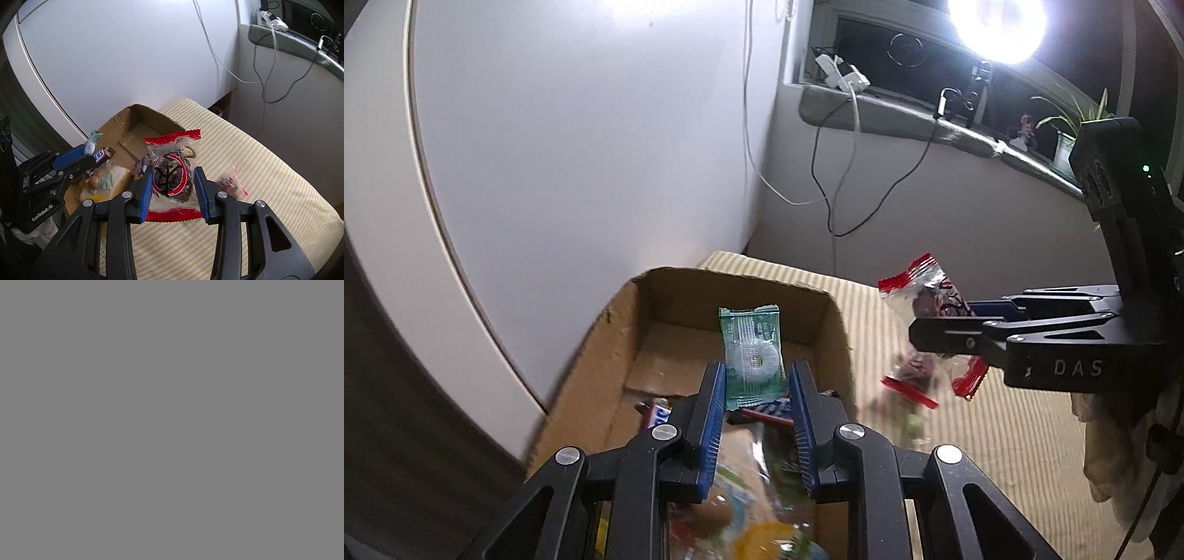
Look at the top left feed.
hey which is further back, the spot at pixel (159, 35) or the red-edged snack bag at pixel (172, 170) It's the spot at pixel (159, 35).
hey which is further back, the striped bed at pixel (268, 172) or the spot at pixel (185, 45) It's the spot at pixel (185, 45).
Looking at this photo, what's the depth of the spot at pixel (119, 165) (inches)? Somewhere near 8.8 in.
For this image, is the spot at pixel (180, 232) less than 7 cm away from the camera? nope
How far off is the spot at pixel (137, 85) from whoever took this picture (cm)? It's roughly 27.9 cm from the lens.
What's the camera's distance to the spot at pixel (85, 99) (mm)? It's roughly 216 mm from the lens.
